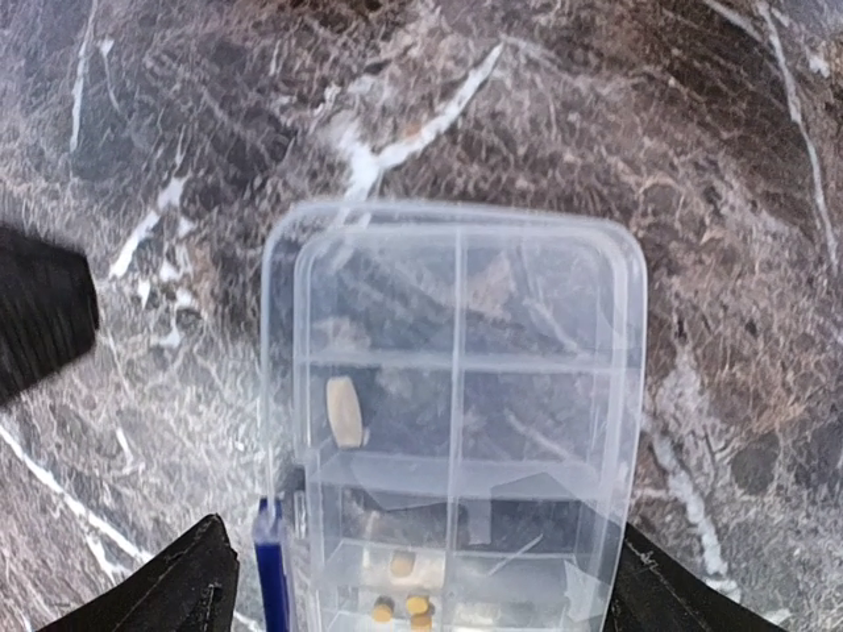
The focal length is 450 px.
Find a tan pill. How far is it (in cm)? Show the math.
Location: (344, 404)
Edges: (339, 377), (349, 448)
Size in pixels = √((349 - 339)² + (448 - 377)²) = 72 px
Physical size ≈ 1.7 cm
Depth = focal length × physical size / size in pixels = 450 × 1.7 / 72 = 10.6 cm
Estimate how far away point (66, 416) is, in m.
0.124
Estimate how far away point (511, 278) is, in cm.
9.7
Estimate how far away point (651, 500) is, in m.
0.093
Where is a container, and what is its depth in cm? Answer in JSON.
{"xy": [481, 328], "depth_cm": 9.9}
